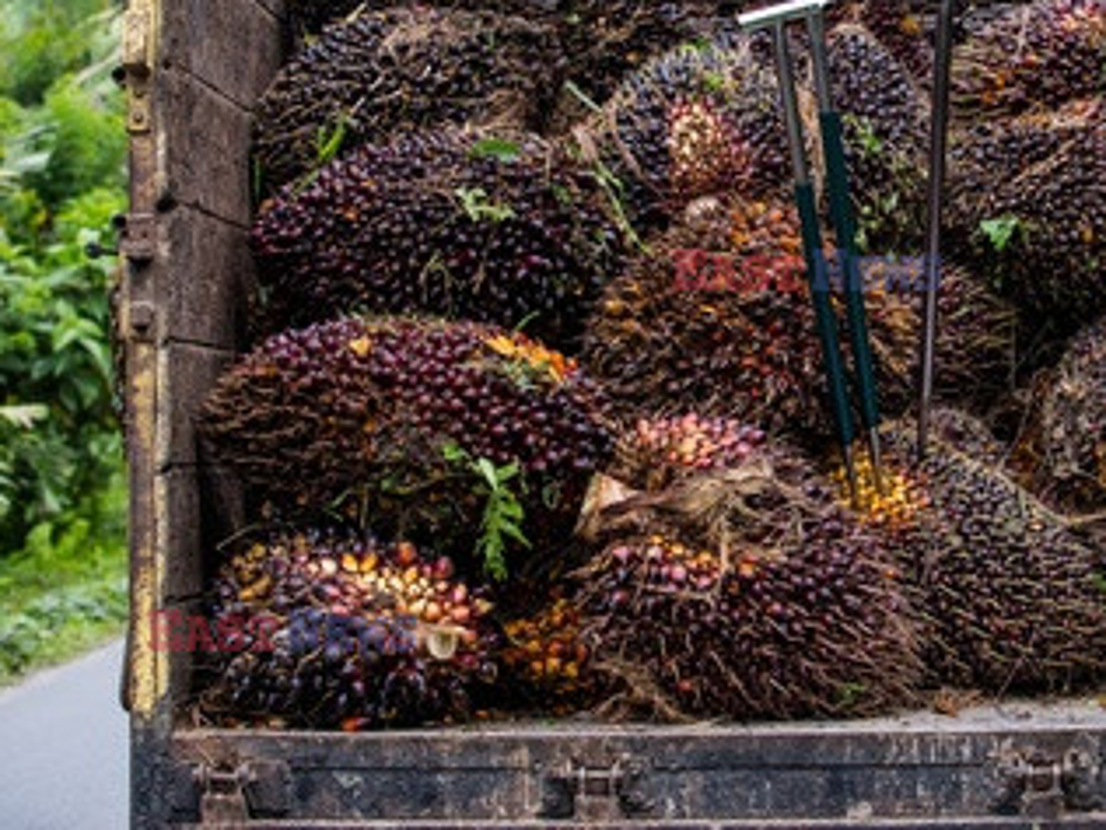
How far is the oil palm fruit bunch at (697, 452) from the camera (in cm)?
343.6
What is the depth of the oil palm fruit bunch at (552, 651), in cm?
338.7
